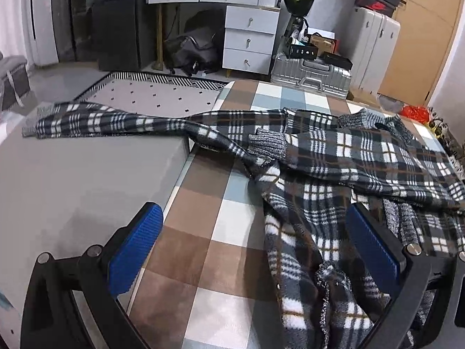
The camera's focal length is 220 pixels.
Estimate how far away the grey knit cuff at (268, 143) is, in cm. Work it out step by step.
Physical size ≈ 5.2 cm
Edge pixels: (248, 140), (286, 146)
Apparent size = √((286 - 248)² + (146 - 140)²) = 38 px
Depth = focal length × physical size / apparent size = 220 × 5.2 / 38 = 30.1 cm
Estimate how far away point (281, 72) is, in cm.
119.2
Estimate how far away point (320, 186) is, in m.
0.283
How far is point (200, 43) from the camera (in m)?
1.398
